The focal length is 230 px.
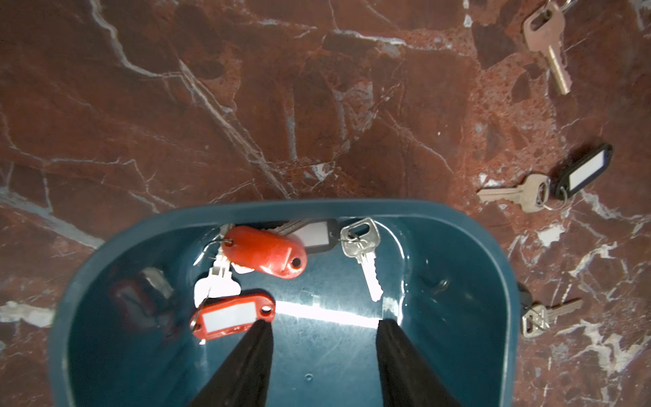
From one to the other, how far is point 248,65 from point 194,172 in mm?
63

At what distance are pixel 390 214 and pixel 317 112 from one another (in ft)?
0.265

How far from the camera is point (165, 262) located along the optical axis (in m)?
0.113

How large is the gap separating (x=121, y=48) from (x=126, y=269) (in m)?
0.108

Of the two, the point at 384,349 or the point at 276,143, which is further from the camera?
the point at 276,143

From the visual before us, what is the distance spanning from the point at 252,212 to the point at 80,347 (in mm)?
71

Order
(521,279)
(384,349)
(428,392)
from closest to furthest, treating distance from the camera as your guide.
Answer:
(428,392) → (384,349) → (521,279)

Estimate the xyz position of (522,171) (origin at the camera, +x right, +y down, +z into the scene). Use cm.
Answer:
(13.5, -2.0, 15.5)

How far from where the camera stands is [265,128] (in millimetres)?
130

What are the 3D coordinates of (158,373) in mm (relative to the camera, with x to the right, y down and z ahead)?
(-82, 79, 113)

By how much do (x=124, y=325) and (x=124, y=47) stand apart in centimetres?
12.5

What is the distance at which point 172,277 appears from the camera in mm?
121

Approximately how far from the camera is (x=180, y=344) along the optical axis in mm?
130

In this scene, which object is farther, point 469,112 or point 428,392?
point 469,112

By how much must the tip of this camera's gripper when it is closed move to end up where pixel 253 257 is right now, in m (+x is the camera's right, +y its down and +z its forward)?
(-0.040, -0.022, 0.033)

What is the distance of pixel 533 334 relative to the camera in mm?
176

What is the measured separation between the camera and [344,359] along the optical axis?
0.154 metres

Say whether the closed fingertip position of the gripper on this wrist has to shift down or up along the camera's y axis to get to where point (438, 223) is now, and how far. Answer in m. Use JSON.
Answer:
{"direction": "up", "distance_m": 0.044}

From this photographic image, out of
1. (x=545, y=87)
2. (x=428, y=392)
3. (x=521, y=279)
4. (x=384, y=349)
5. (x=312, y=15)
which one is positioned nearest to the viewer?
(x=428, y=392)

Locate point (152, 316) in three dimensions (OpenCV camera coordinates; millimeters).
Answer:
(-82, 51, 109)

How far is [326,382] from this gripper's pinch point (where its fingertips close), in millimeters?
88

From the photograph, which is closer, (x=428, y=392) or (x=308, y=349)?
(x=428, y=392)

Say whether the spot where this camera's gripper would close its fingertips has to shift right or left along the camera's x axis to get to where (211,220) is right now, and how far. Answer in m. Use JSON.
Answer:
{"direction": "left", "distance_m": 0.034}

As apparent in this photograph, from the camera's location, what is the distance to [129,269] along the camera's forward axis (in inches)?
3.24

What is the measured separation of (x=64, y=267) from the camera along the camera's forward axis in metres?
0.128

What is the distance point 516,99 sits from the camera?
0.481 ft

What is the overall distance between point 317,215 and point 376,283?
0.095m
